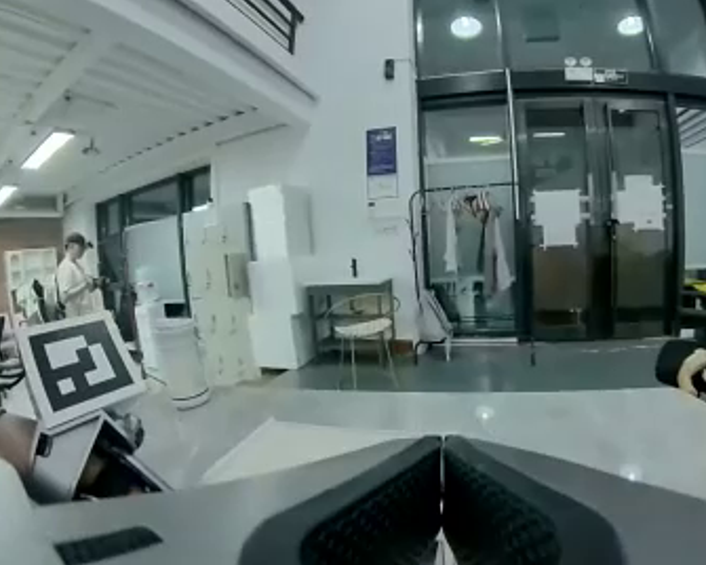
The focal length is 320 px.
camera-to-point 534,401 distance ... 0.48 meters
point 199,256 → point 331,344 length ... 1.63 meters
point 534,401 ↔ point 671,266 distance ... 3.08 meters
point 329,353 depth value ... 3.12 meters
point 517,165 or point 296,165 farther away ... Point 296,165
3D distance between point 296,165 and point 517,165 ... 2.15 meters
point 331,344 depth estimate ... 3.09 meters
